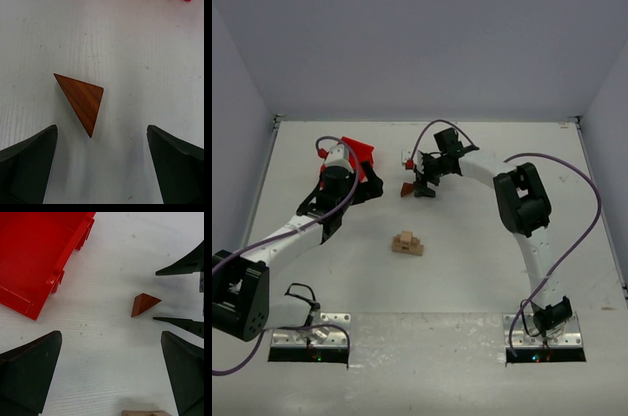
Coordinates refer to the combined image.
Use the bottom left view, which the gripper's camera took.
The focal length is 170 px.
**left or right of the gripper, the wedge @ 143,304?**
right

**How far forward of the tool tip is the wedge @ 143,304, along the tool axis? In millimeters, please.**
127 mm

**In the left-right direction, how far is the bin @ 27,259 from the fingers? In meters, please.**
0.131 m to the left

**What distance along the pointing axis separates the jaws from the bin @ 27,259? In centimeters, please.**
15.2 cm

